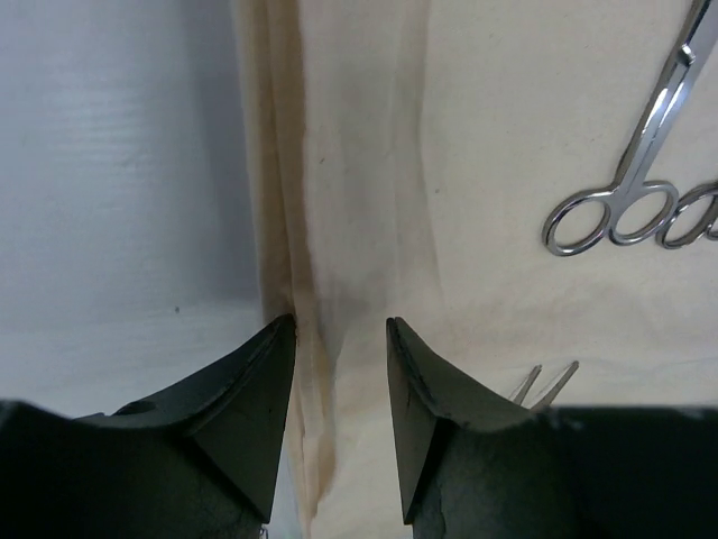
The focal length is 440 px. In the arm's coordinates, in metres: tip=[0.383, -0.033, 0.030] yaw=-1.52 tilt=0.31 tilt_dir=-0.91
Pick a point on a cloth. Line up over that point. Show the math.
Cloth: at (420, 129)
Going straight down, the gripper lands at: (336, 307)
Error right in the image ~ 0.025 m
Error up in the image ~ 0.063 m
Image right, in the arm's axes = (cos(yaw), sin(yaw)) = (cos(-1.52), sin(-1.52)) = (0.051, -0.999)
Image up, in the arm's axes = (-sin(yaw), cos(yaw)) = (0.999, 0.051)
Move = error right * image right + error up * image up = 0.025 * (0.051, -0.999) + 0.063 * (0.999, 0.051) = (0.064, -0.022) m
Goal = tip + move = (0.383, -0.033) + (0.064, -0.022) = (0.447, -0.055) m
Length of the move = sqrt(0.064**2 + (-0.022)**2) = 0.068 m
Lined up already (within 0.02 m)? 0.068 >= 0.02, so no
